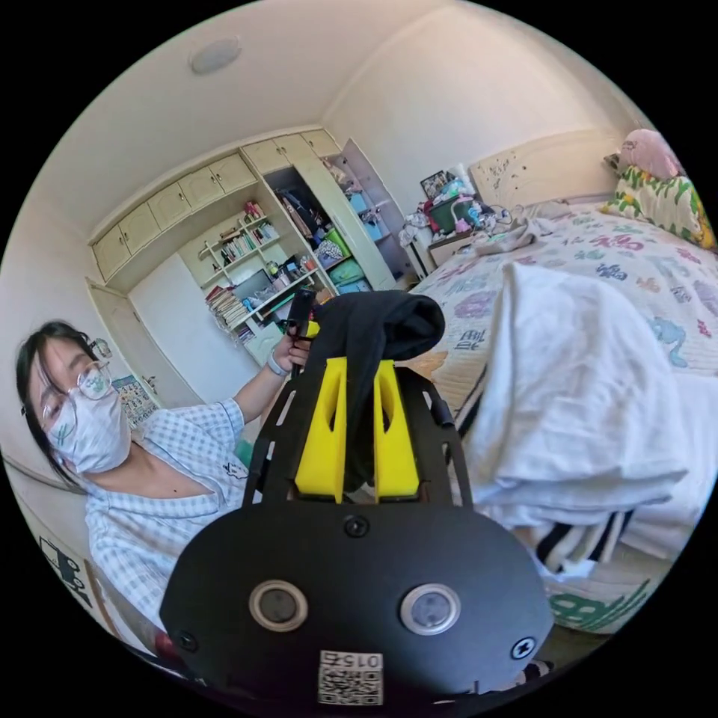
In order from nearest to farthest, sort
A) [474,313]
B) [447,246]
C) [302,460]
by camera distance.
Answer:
[302,460]
[474,313]
[447,246]

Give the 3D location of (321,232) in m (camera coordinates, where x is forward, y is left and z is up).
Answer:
(2.708, 0.510, 1.874)

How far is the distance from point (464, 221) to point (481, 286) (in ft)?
5.86

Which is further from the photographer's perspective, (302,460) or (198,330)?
(198,330)

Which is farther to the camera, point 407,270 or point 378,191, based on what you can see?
point 407,270

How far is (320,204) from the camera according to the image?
8.076 ft

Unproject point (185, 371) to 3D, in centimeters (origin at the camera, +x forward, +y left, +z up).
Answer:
(245.6, 246.1, -12.9)

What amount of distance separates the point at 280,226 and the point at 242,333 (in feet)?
5.37

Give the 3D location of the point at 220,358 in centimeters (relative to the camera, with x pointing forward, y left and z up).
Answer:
(270.2, 198.3, 5.4)

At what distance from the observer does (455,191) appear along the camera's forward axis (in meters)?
1.69

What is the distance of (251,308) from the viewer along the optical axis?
2.45m

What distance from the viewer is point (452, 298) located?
2.481 feet

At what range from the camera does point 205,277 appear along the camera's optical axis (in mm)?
2456

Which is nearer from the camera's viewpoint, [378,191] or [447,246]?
[447,246]

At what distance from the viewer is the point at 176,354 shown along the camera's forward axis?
7.728ft

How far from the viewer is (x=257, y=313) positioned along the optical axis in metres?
2.42

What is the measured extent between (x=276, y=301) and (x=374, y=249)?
1.66 metres

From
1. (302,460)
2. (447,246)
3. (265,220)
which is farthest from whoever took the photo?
(265,220)

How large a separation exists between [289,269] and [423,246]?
182.4 cm

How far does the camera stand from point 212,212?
80.74 inches

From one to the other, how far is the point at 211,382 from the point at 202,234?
7.371 feet

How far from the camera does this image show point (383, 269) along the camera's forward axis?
10.167 feet

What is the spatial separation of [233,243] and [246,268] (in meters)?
0.43
